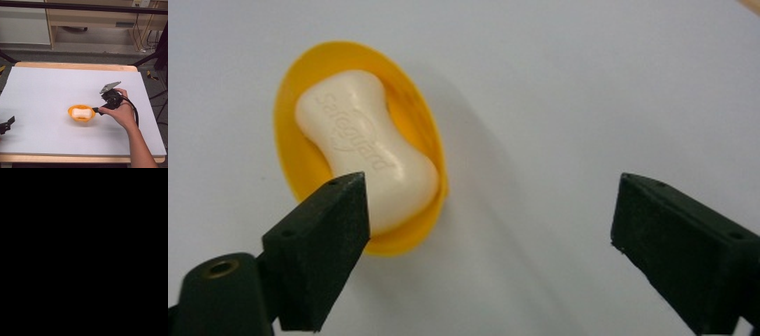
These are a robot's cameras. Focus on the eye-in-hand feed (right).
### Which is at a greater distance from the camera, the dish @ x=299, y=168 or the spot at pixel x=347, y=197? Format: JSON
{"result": "dish @ x=299, y=168"}

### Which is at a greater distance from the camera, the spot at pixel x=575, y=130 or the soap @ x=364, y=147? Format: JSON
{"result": "spot at pixel x=575, y=130"}

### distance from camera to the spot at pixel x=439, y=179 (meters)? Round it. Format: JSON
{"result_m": 0.15}

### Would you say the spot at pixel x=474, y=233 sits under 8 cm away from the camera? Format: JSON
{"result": false}

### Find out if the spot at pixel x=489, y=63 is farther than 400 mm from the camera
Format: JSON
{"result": false}

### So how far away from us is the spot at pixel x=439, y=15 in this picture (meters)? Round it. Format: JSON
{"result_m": 0.26}

